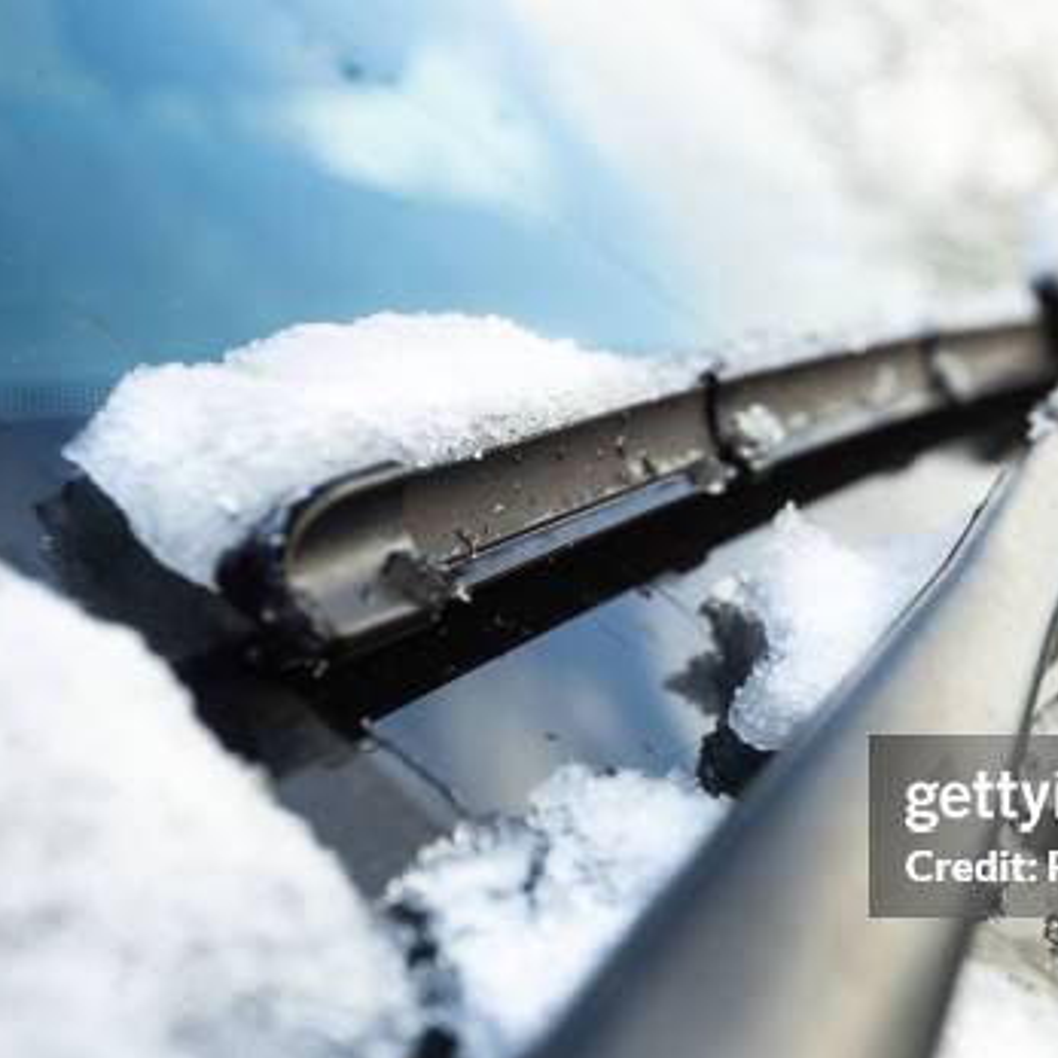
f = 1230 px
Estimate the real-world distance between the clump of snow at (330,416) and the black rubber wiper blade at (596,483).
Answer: Approximately 0.059 m.
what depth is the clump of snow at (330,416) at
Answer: About 0.215 m from the camera.
